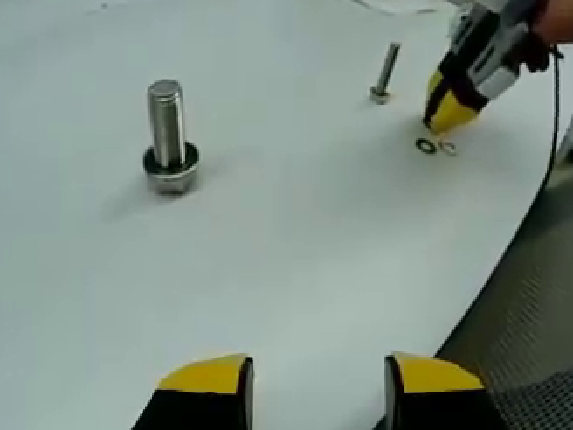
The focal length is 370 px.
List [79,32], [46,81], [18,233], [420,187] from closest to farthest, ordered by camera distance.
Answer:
[18,233] → [420,187] → [46,81] → [79,32]

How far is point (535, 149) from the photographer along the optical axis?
0.332 metres

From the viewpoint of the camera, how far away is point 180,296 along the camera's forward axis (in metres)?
0.183

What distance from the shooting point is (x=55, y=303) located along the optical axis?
0.166 metres

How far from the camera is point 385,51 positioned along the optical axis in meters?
0.432

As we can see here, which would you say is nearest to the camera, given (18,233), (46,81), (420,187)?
(18,233)

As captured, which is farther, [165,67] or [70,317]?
[165,67]

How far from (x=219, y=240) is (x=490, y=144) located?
275 millimetres

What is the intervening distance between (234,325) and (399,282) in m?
0.096

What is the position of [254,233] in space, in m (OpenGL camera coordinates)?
(-0.019, -0.011, -0.216)

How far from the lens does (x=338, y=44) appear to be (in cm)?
42.3

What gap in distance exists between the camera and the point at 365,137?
29.4 centimetres

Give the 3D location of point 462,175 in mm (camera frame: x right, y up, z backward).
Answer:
(144, 31, -279)

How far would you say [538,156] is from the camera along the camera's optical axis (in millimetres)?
323

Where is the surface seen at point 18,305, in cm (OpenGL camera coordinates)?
(-14.8, -5.1, -16.0)

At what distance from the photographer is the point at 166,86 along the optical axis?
0.187 metres

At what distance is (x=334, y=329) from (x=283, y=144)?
147 mm

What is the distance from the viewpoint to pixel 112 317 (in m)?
0.168

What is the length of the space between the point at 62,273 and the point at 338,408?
16.0 centimetres

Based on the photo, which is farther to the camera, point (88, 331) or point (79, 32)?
point (79, 32)

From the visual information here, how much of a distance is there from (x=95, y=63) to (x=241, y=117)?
189 millimetres

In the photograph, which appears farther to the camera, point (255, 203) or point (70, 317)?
point (255, 203)

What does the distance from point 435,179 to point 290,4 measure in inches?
16.07
